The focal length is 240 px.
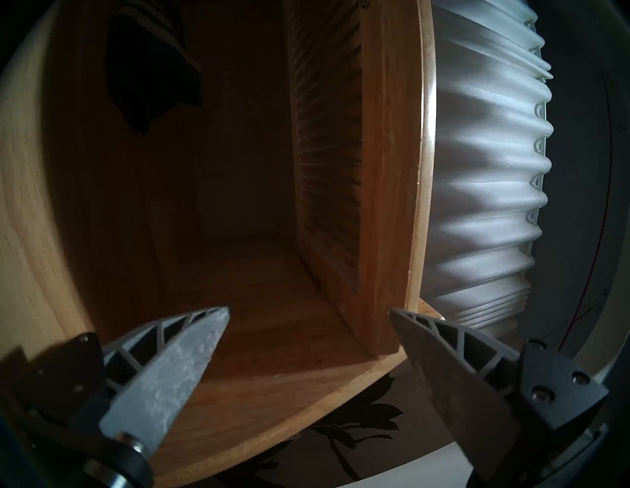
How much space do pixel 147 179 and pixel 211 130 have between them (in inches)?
7.29

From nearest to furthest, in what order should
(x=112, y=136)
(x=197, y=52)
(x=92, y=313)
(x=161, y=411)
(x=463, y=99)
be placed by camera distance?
(x=161, y=411), (x=92, y=313), (x=112, y=136), (x=197, y=52), (x=463, y=99)

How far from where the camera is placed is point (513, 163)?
1.29 metres

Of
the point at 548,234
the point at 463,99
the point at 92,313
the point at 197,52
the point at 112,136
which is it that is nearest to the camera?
the point at 92,313

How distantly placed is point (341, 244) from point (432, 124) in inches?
3.80

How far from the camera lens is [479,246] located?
4.369 feet

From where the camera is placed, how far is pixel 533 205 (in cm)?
133.7

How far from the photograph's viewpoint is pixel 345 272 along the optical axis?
6.58 inches

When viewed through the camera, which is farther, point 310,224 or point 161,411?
point 310,224

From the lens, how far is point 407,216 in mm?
113

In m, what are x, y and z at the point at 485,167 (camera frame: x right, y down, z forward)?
(0.996, -0.425, 1.250)

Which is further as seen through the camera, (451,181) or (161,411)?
(451,181)

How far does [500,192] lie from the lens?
4.277ft

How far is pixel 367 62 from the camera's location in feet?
0.33

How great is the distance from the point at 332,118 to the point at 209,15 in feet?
1.08

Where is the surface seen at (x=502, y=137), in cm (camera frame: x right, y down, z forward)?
(112.3, -61.6, 122.7)

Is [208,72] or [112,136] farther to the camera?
[208,72]

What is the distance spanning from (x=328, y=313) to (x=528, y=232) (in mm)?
1817

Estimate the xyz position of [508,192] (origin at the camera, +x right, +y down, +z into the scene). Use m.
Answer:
(1.205, -0.302, 1.309)

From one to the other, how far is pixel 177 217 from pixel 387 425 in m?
1.24

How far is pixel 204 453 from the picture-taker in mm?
86

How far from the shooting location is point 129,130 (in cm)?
16.7

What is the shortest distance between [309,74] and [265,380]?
227 mm
